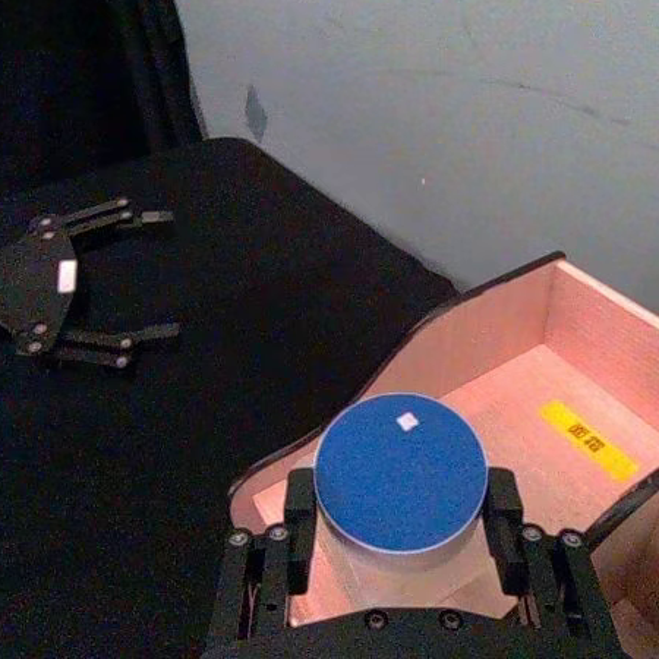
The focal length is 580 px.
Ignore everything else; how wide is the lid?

Somewhere near 1.8 in.

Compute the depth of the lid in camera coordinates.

Close to 6.0 in.

